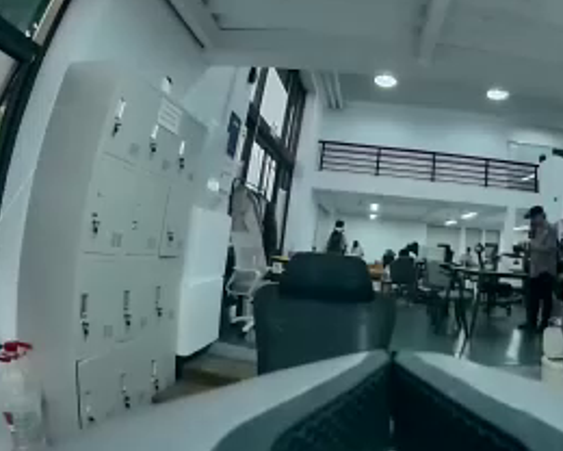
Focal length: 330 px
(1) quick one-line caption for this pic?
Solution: A wrist camera view of an open office with lockers, chairs, desks and a few people in the background.
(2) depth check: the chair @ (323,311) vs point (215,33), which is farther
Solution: Point (215,33)
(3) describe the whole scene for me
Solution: It's a large indoor workspace with a tall bank of lockers on the left and a dark high-backed chair in the middle. Further back there are desks, more chairs and several people, with a railed upper level above them. The gripper's two fingers show at the bottom edge.
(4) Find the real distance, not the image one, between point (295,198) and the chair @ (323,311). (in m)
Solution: 4.05m
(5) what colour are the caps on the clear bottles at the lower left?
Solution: Red
